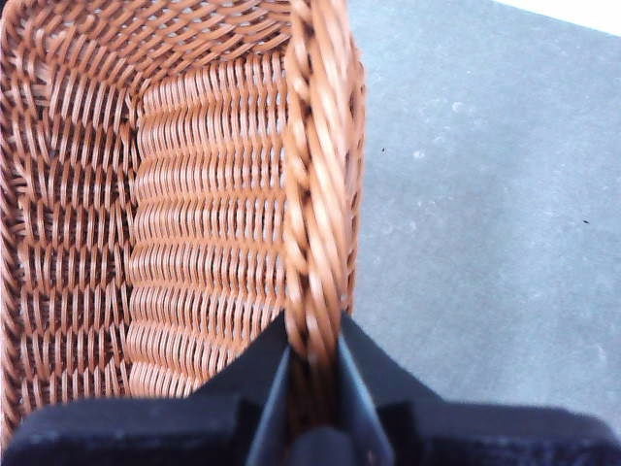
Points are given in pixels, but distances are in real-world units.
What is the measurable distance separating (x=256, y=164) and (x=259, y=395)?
14.2cm

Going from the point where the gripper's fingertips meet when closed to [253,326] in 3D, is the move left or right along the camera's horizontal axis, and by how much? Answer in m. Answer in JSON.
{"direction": "left", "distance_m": 0.029}

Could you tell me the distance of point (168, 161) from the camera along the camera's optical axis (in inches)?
9.62

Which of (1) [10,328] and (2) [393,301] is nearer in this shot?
(1) [10,328]

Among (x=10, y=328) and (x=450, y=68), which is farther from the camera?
(x=450, y=68)

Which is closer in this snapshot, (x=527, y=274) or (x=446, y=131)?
(x=527, y=274)

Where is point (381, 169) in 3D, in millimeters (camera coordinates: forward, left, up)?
(490, -71, 70)

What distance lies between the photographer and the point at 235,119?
21.9cm

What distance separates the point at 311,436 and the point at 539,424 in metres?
0.042

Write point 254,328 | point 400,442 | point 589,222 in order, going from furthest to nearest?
1. point 589,222
2. point 254,328
3. point 400,442

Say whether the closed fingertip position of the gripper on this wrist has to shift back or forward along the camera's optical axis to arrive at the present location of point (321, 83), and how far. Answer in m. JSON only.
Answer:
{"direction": "back", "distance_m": 0.024}

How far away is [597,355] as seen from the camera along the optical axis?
401 mm

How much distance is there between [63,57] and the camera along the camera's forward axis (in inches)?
9.04

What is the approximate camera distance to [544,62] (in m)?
0.543

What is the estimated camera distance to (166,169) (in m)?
0.244

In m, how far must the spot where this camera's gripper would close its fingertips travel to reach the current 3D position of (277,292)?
0.060

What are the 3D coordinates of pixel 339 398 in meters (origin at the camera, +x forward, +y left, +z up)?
(0.108, -0.005, -0.041)

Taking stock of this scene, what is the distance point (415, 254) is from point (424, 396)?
37.2cm

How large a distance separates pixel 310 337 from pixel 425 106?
472 millimetres

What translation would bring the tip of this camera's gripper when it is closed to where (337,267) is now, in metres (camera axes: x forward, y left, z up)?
(-0.026, -0.005, 0.017)

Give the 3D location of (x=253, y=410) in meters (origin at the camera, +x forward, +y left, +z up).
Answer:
(0.073, 0.011, -0.030)

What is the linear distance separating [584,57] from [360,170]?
54.3 centimetres

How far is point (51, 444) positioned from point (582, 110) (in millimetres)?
597

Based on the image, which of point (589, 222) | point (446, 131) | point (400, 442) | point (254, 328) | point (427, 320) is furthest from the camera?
point (446, 131)

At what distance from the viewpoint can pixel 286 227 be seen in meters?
0.112

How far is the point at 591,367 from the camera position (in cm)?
39.7

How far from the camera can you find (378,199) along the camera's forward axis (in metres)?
0.474
